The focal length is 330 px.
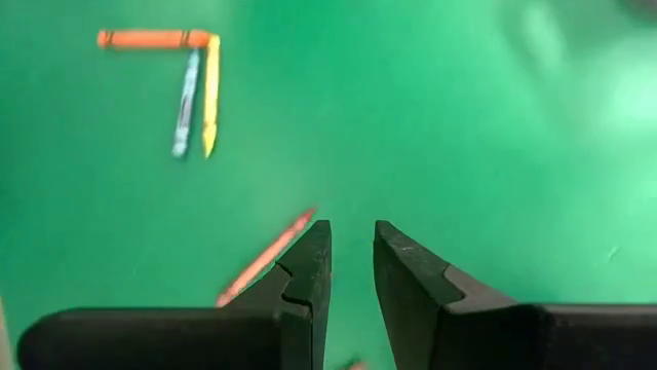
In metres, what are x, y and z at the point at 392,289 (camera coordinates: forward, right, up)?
(0.085, 0.017, -0.027)

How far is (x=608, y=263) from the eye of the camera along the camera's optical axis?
22.6 cm

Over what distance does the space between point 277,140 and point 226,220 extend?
69mm

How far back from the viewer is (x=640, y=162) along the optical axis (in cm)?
24.2

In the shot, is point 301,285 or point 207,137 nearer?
point 301,285

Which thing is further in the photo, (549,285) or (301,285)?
(549,285)

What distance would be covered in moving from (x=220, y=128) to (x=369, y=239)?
136 mm

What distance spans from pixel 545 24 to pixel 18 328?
44.7cm

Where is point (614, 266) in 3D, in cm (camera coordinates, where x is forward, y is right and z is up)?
(22.6, 19.7, -5.8)

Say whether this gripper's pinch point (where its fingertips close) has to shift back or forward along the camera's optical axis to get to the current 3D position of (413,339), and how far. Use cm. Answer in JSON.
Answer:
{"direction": "back", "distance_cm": 3.5}

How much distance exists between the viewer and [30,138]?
0.820 feet

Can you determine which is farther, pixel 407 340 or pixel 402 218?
pixel 402 218

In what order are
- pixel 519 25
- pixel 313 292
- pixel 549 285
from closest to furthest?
1. pixel 313 292
2. pixel 549 285
3. pixel 519 25

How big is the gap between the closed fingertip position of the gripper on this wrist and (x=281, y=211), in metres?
0.134

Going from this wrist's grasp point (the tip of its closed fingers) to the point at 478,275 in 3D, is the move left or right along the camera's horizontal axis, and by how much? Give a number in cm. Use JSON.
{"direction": "right", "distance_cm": 9.3}

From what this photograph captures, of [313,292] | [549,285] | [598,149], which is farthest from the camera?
[598,149]

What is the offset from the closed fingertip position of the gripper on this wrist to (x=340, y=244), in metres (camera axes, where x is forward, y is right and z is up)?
(0.122, -0.001, -0.024)

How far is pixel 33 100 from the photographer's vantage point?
257 millimetres

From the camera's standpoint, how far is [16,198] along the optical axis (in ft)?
0.786

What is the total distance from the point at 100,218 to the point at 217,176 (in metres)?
0.088

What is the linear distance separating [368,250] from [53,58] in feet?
0.948

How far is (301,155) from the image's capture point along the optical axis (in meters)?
0.245

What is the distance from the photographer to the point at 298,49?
265mm

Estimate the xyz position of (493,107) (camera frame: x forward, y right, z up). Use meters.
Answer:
(0.253, 0.127, 0.057)

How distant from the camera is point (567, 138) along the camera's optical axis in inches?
9.72

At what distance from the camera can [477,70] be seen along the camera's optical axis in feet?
0.853

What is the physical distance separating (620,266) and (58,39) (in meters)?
0.456
